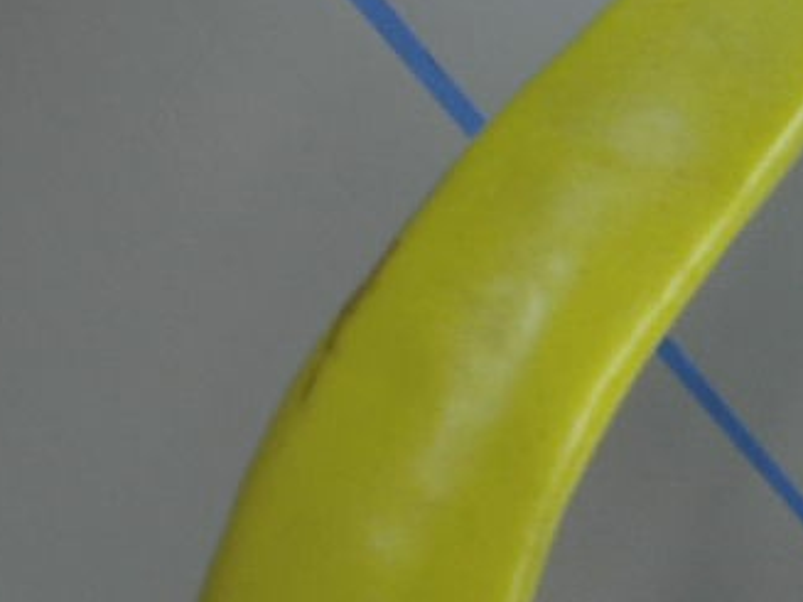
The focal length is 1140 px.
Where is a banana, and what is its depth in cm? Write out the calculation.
Location: (367, 598)
Opposite edges: (391, 247), (632, 379)
Size in pixels = √((632 - 391)² + (379 - 247)²) = 275 px
Real size ≈ 2.9 cm
Distance = focal length × real size / size in pixels = 1140 × 2.9 / 275 = 12.0 cm
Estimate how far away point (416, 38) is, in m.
0.411
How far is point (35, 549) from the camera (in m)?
0.374
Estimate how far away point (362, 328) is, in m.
0.123
